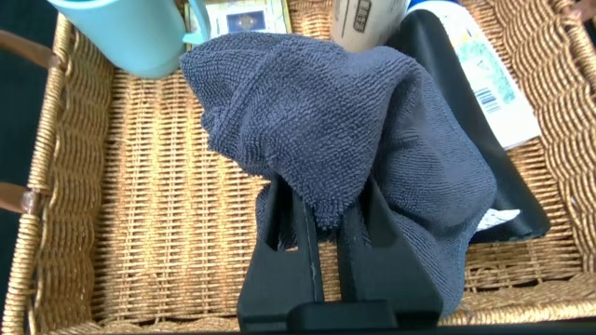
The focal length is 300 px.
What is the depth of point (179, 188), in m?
0.254
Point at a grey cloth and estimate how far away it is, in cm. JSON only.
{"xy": [326, 115], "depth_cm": 8.8}
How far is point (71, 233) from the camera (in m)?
0.215
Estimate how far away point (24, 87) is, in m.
0.284
